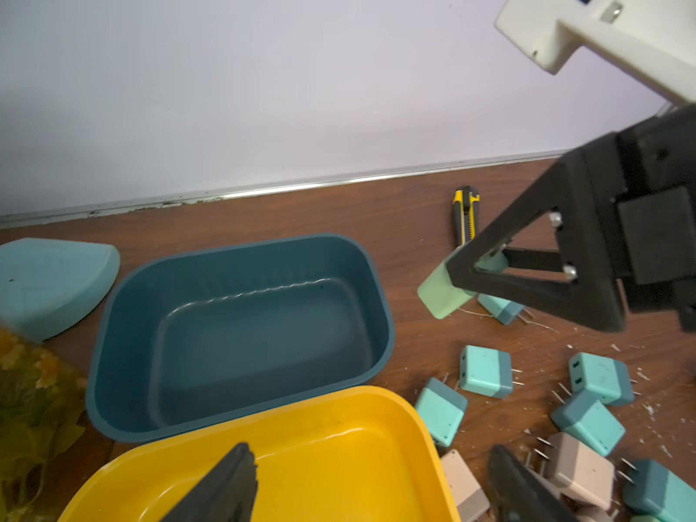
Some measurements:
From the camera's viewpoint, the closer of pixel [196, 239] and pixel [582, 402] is pixel [582, 402].
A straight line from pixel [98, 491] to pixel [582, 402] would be 397 mm long.
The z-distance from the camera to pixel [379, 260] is 397 mm.
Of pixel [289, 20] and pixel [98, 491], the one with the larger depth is pixel [289, 20].
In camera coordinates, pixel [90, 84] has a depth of 367 mm.
